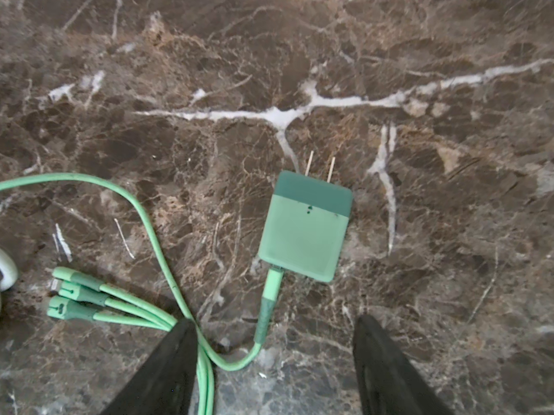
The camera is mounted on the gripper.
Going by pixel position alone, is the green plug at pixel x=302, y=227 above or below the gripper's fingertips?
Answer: above
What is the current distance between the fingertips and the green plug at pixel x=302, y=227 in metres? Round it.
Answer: 0.06
